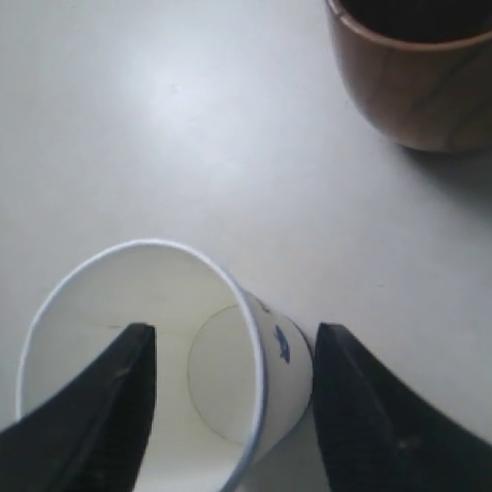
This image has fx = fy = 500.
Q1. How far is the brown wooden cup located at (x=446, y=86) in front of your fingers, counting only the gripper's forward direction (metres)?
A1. 0.039 m.

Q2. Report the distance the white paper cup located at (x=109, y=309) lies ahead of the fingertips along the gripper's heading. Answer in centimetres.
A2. 4.3 cm.

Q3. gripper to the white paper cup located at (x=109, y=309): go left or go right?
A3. Left.

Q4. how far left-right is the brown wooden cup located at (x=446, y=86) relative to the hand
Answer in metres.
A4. Right: 0.057 m.

